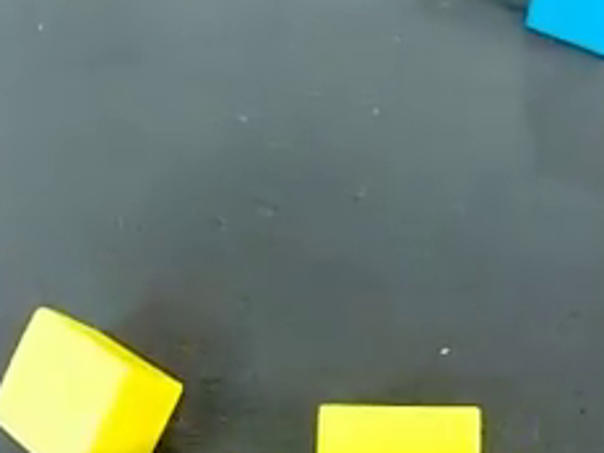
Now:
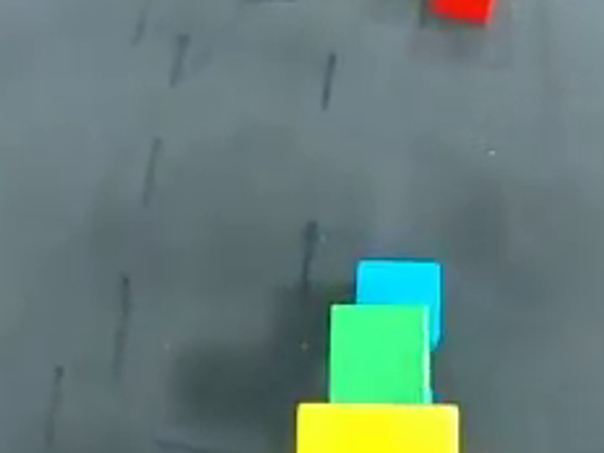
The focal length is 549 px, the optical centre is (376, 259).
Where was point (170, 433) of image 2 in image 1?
out of view
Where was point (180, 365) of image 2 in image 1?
out of view
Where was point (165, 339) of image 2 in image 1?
out of view
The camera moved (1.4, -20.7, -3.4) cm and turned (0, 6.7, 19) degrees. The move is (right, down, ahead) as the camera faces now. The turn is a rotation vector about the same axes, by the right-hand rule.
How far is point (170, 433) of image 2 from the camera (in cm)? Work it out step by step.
In image 1: out of view, so can't triangulate
Depth ≈ 21.4 cm
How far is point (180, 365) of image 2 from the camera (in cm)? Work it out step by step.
In image 1: out of view, so can't triangulate
Depth ≈ 22.2 cm
